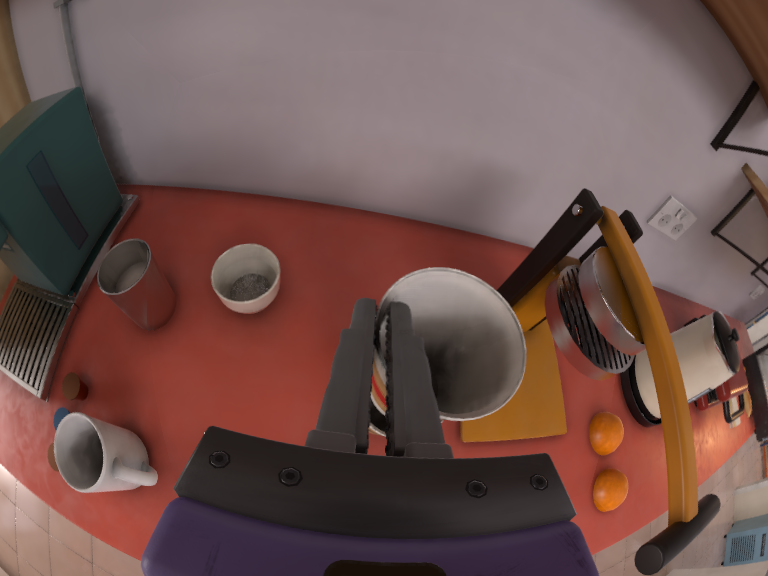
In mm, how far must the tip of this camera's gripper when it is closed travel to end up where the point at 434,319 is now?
63

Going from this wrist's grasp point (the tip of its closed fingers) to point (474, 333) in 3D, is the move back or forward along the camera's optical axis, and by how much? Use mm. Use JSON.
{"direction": "forward", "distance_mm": 35}

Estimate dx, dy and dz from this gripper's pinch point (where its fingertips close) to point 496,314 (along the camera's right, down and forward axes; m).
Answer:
(0.073, 0.002, 0.014)

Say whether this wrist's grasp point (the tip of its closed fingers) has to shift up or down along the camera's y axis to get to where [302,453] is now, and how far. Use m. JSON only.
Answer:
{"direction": "down", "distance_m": 0.020}

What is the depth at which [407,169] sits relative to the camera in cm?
44.3

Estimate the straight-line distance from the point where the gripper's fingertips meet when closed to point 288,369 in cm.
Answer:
22.6

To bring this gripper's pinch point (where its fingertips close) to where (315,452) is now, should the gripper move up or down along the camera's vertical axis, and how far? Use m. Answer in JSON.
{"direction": "down", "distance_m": 0.020}

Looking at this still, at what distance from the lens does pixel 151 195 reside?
1.434 ft

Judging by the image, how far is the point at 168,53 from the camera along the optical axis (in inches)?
9.97

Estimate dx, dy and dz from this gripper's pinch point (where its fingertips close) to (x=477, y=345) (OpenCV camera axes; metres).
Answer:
(0.067, 0.026, 0.035)

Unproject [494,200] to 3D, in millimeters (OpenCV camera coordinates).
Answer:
(189, -150, 480)

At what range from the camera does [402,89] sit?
33.3 cm

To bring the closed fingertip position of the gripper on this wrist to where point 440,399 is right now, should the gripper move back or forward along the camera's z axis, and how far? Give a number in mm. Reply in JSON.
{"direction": "forward", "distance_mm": 67}

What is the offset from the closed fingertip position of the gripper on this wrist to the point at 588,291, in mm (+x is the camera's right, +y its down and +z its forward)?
(178, -11, 53)

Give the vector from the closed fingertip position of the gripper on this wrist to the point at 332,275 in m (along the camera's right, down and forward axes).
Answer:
(-0.072, -0.032, 0.261)

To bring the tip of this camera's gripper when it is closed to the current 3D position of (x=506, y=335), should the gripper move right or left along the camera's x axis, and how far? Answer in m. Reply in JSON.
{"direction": "right", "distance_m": 0.077}

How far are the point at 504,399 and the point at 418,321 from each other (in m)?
0.092

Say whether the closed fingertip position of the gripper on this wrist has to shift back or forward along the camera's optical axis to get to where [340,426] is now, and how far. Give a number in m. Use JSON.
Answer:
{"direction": "back", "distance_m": 0.092}

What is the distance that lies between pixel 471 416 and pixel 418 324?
9.6 cm

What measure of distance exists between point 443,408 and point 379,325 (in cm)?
10.2
